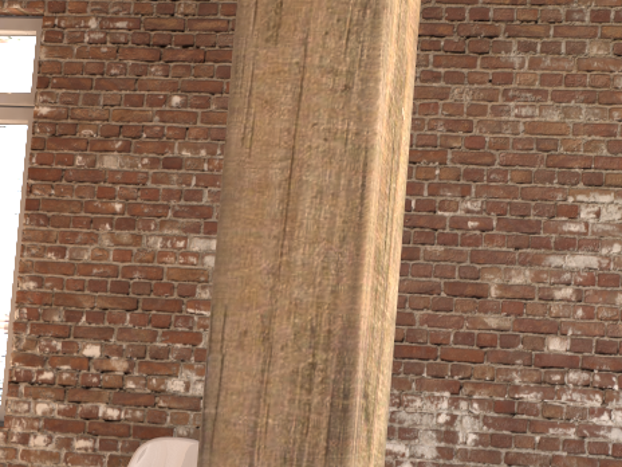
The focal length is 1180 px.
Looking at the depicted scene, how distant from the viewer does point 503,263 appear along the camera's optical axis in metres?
4.70

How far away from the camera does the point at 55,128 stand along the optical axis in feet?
17.5

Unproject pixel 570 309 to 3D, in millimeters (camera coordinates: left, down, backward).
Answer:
(-1023, 294, -4597)

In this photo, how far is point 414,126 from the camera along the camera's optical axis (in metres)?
4.90

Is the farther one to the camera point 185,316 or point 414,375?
point 185,316

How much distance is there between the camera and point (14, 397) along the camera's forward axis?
204 inches

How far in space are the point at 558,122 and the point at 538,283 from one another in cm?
65

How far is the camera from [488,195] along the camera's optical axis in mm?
4768

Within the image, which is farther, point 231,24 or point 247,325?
point 231,24

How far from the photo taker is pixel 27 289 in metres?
5.25

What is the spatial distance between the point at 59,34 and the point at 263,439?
363 cm

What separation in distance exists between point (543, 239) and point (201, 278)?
144 cm

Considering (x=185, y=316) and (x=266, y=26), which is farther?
(x=185, y=316)

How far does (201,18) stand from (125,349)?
1.44 metres

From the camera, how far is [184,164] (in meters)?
5.16

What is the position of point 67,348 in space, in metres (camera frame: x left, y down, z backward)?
(1.02, 0.49, -5.15)

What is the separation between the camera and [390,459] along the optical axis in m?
4.70

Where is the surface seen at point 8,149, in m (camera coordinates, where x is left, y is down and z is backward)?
(1.31, -0.35, -5.49)

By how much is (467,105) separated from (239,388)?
292cm

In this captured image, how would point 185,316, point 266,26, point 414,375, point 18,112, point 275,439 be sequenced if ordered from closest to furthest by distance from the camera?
point 275,439, point 266,26, point 414,375, point 185,316, point 18,112

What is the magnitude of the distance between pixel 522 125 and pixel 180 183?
1454 millimetres

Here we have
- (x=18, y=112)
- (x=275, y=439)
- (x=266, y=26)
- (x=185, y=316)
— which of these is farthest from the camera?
(x=18, y=112)

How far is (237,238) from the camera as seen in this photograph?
2.21 meters
